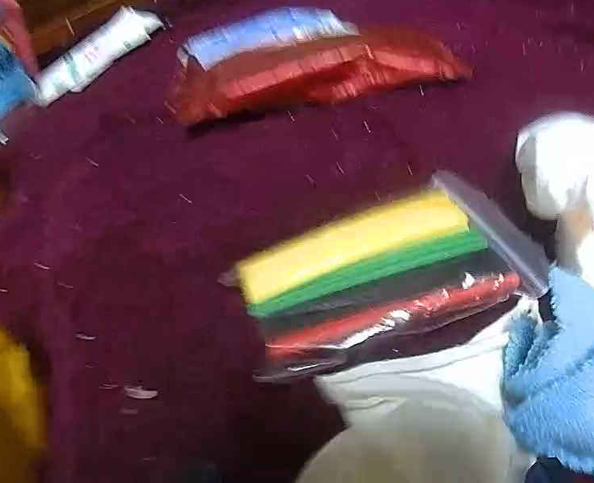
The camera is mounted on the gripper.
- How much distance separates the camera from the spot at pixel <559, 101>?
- Somewhere near 24.5 cm.
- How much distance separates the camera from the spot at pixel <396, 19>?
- Somewhere near 36.7 cm.
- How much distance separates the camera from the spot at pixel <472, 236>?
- Somewhere near 16.0 cm.
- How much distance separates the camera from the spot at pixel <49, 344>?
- Somewhere near 18.9 cm.
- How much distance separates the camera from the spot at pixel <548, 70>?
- Somewhere near 27.4 cm.
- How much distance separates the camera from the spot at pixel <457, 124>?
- Somewhere near 24.1 cm.
